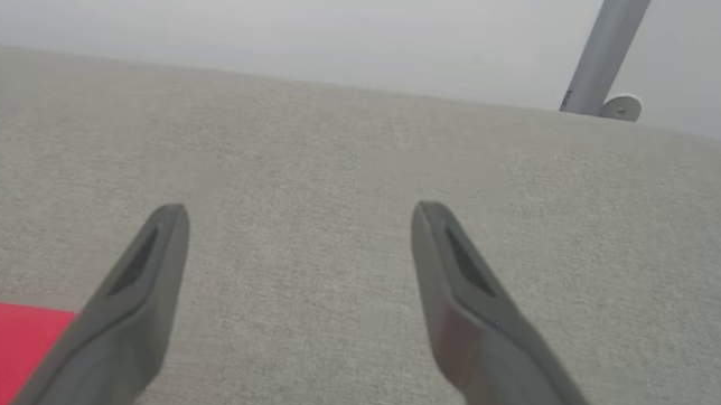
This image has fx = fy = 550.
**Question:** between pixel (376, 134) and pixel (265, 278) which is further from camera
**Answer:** Pixel (376, 134).

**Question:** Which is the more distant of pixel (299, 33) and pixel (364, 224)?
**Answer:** Pixel (299, 33).

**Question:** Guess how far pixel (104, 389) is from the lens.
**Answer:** 70 mm.

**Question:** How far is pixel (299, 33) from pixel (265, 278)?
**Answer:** 369 mm.

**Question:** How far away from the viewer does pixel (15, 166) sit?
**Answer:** 322 mm.

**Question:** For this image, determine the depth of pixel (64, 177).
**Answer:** 320 mm.

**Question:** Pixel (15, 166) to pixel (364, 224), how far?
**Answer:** 220 mm.

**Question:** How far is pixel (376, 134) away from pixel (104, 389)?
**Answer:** 336 mm.

